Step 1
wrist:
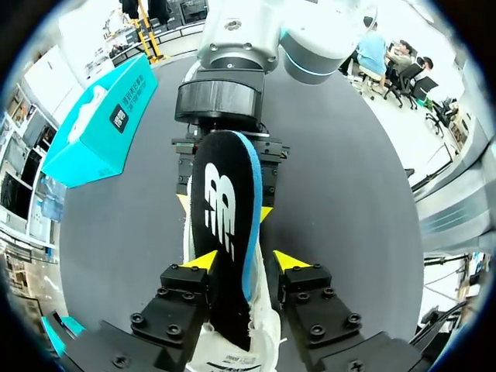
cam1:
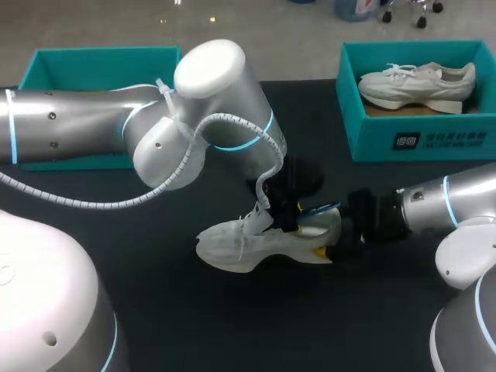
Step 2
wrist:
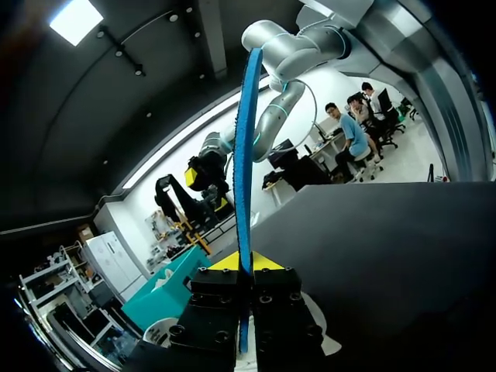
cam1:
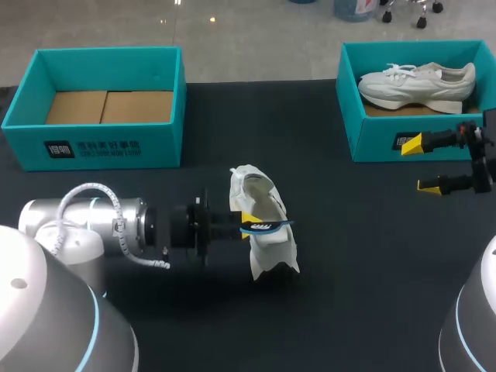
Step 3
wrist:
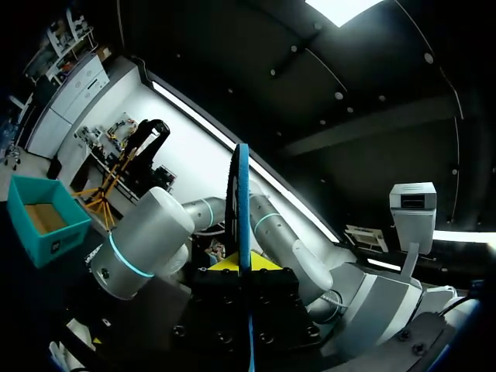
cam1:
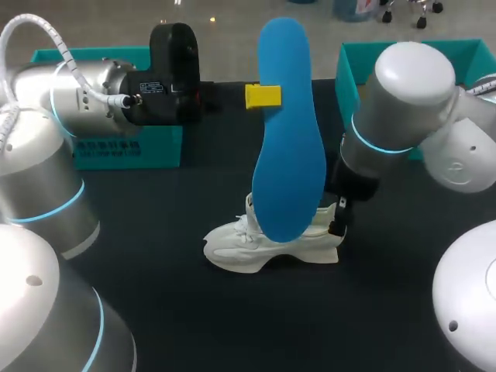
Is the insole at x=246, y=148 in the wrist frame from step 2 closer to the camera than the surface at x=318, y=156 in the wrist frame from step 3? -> yep
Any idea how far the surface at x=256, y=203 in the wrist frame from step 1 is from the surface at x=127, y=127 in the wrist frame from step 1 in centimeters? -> 38.7 cm
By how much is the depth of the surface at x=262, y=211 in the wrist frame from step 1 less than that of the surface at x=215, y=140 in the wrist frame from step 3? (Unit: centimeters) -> 302.7 cm
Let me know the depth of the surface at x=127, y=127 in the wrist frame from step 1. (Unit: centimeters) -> 29.3 cm
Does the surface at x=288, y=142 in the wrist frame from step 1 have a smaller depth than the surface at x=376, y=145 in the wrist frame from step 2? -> yep
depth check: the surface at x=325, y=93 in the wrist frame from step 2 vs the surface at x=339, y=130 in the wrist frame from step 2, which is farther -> the surface at x=325, y=93 in the wrist frame from step 2
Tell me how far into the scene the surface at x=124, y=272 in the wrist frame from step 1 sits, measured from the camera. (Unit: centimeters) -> 20.8 cm
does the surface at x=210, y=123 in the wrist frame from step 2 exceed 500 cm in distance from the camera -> nope
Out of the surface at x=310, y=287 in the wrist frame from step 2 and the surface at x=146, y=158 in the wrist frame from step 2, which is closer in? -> the surface at x=310, y=287 in the wrist frame from step 2
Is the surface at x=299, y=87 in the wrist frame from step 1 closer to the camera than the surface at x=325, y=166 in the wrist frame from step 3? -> yep
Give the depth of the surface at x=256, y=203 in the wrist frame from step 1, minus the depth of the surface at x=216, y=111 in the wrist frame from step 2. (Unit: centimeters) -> -284.5 cm
